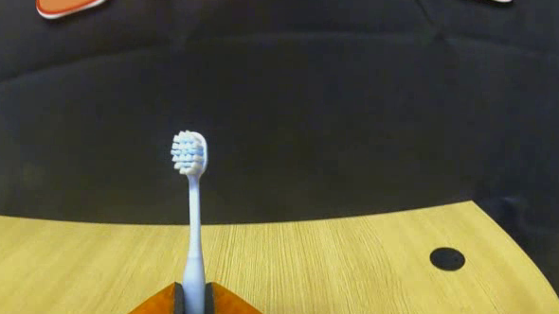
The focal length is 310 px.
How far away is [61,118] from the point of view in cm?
33.6

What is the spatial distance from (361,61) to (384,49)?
0.112 ft

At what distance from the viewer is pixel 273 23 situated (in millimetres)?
300

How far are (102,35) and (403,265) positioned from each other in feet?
1.524

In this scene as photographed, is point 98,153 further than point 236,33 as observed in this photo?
Yes

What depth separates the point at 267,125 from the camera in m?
0.356

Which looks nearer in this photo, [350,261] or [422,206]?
[350,261]

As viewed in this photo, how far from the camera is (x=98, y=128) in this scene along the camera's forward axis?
1.135ft

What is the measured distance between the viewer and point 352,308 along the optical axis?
0.848 ft

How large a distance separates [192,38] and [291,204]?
10.65 inches

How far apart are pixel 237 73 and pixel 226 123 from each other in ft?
0.227

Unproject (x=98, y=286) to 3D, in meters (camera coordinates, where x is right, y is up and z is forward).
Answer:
(-0.203, -0.179, 0.281)

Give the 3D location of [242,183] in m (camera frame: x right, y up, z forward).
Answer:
(-0.048, -0.040, 0.392)

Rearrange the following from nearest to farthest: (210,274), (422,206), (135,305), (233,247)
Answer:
(135,305), (210,274), (233,247), (422,206)

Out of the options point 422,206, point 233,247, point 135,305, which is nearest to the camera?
point 135,305

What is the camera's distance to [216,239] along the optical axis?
38.1 centimetres

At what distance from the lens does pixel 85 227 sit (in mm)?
406

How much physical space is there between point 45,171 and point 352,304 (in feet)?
1.583

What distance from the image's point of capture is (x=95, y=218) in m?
0.416

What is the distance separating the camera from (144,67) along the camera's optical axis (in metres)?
0.314

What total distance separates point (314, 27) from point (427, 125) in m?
0.197

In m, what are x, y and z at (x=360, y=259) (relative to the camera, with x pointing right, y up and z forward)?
(0.101, -0.131, 0.329)

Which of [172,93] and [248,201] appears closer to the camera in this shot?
[172,93]
